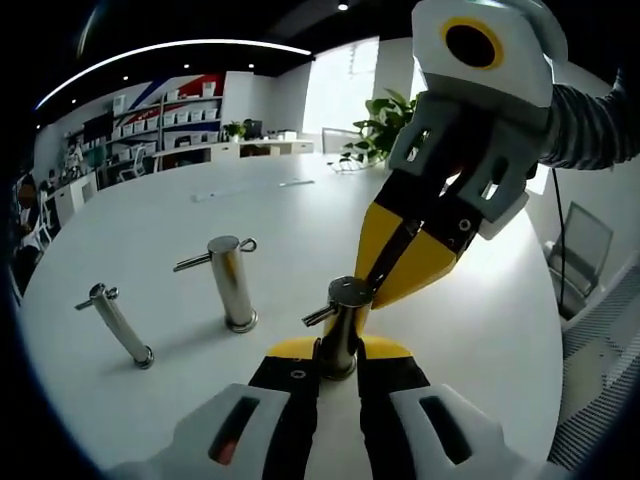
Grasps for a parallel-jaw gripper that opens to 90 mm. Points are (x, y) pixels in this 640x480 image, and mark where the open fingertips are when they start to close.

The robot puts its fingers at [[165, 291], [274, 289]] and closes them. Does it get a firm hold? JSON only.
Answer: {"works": true}

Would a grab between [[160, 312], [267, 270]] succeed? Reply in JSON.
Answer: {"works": true}

